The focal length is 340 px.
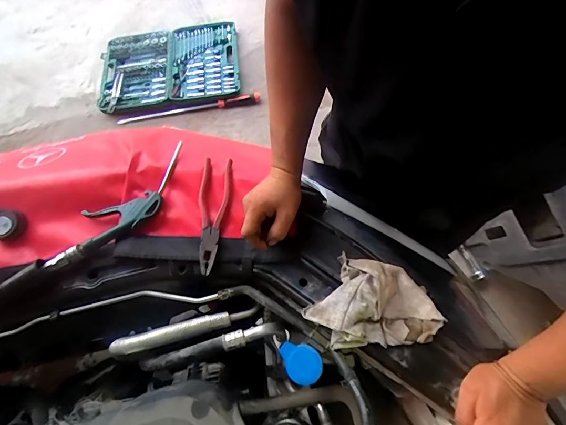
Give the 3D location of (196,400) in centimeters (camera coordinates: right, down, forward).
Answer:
(-10.8, 23.6, 42.9)

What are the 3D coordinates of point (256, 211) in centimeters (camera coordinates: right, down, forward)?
(-3.9, -0.1, 49.3)

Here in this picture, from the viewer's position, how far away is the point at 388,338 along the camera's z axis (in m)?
0.461

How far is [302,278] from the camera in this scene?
53.2cm

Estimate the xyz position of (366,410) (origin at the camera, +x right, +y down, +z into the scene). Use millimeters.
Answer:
(96, 228, 395)

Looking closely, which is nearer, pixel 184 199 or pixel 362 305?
pixel 362 305

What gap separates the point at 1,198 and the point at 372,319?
0.620m

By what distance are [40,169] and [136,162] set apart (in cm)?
20.9

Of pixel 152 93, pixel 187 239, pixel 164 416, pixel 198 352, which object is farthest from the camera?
pixel 152 93

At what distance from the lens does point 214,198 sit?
1.915ft

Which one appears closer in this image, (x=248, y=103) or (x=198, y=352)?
(x=198, y=352)

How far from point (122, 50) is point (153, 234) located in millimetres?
1488

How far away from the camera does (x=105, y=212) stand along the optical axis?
577 millimetres

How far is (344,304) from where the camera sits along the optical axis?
467mm

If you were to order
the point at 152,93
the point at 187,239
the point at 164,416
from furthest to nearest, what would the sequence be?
the point at 152,93
the point at 187,239
the point at 164,416

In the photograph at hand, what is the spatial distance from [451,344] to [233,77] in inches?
56.09

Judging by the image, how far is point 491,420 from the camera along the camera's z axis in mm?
373

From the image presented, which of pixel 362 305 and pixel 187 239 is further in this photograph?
pixel 187 239

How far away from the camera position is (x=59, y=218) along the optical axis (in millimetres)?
586

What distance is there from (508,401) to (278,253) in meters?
0.341

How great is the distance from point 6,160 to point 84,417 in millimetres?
505

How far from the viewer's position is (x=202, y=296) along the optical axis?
56.1 cm

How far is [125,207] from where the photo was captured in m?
0.565
